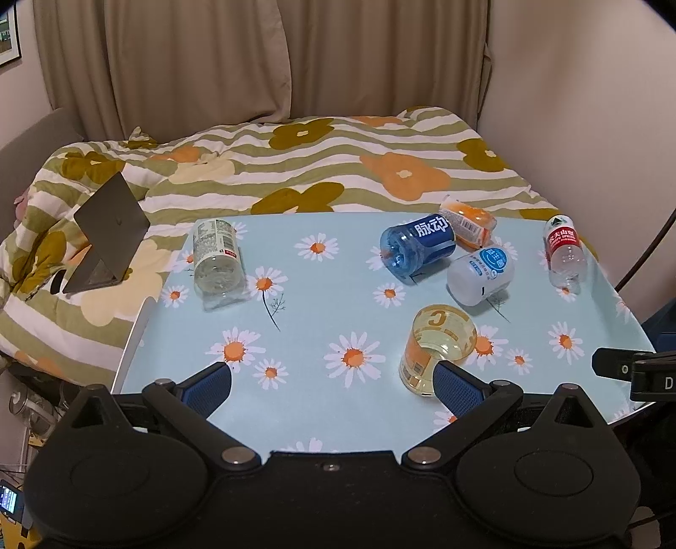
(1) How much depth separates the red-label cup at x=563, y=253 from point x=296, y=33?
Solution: 65.3 centimetres
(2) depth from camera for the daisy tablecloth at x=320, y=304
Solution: 38.3 centimetres
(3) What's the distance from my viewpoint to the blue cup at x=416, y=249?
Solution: 37.0 centimetres
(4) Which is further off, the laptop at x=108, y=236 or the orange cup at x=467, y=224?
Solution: the laptop
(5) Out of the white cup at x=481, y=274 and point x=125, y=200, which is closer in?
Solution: the white cup at x=481, y=274
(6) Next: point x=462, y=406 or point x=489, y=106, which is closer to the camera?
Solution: point x=462, y=406
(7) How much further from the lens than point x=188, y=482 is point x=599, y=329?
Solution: 28.9 centimetres
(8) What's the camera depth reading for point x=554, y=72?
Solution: 71.1 centimetres
